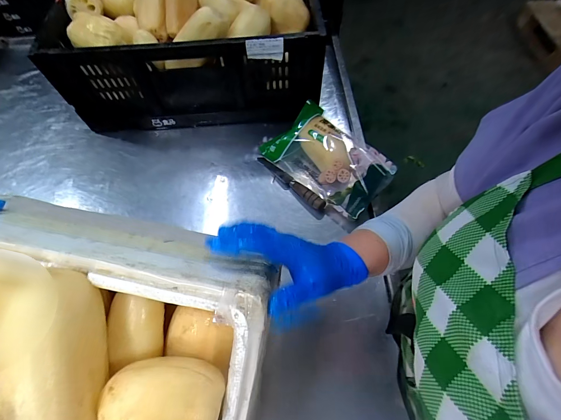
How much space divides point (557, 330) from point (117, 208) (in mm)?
738

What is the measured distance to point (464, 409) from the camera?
0.683 ft

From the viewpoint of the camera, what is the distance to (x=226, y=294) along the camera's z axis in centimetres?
26.7

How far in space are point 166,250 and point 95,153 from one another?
0.58 meters

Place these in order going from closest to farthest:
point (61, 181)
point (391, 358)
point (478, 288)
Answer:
point (478, 288), point (391, 358), point (61, 181)

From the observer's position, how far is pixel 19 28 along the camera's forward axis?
37.50 inches

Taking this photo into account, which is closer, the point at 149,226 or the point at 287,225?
the point at 149,226

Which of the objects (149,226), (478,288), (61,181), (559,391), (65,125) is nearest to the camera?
(559,391)

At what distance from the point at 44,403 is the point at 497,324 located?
1.110ft

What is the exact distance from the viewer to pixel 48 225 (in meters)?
0.36

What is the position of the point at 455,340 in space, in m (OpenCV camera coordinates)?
(0.138, 0.103, 0.231)

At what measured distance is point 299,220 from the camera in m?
0.65

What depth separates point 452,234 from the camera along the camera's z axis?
275 millimetres

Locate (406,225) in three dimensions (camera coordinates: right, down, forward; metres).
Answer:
(0.165, 0.020, 0.382)

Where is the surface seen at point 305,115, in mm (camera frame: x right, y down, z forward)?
(62, -235, 728)

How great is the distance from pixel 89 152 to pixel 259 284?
703mm

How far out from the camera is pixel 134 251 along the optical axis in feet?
1.04

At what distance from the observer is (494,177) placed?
0.908 feet

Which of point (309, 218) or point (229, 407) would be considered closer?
point (229, 407)

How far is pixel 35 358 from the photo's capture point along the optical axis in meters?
0.23

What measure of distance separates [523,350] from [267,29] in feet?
2.45

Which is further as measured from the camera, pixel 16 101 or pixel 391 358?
pixel 16 101

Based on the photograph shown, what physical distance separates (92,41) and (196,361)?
2.131ft
